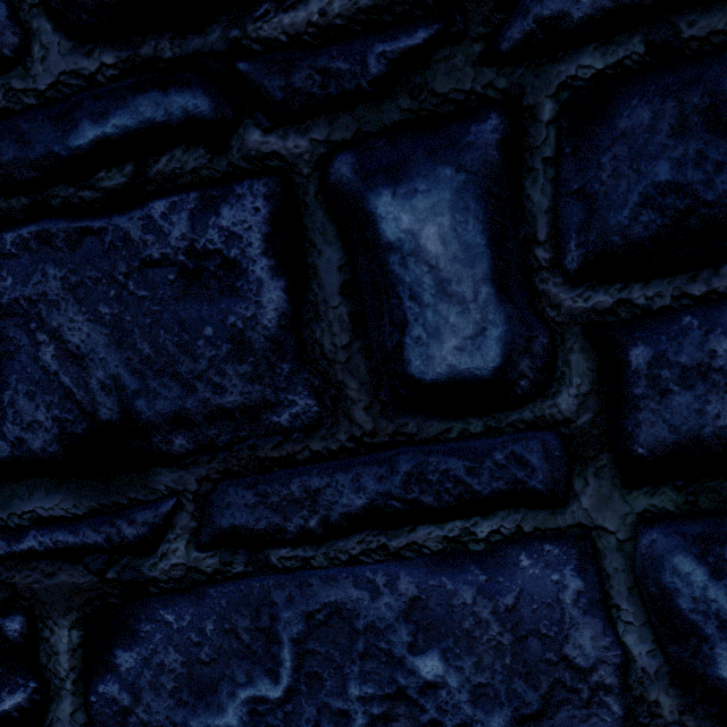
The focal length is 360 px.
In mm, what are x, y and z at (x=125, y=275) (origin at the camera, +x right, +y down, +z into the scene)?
(-489, -181, 747)

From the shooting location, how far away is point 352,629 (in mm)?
784

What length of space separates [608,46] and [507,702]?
1.33 meters

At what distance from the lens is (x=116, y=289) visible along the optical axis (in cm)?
75

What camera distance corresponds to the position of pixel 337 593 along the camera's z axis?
779 mm

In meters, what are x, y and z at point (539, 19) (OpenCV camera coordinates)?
(0.33, -0.64, 0.68)

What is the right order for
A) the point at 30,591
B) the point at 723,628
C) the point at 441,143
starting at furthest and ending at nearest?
the point at 30,591, the point at 723,628, the point at 441,143

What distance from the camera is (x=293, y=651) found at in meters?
0.79

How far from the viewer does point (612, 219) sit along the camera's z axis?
2.29 feet

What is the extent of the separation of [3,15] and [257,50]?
51cm

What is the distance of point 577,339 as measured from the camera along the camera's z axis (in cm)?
72

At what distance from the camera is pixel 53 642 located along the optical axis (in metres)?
0.82

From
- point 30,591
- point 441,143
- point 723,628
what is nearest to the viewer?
point 441,143

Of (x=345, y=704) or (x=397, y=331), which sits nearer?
(x=397, y=331)

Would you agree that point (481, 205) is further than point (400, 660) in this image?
No

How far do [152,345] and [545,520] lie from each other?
35.0 inches

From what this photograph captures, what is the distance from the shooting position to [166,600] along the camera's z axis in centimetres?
80

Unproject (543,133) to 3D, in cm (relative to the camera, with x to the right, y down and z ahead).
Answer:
(34, -44, 69)

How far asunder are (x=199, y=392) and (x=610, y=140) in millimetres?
946

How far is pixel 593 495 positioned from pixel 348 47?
1.01m

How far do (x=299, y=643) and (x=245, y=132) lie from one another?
1071 millimetres

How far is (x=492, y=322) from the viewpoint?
0.72 meters
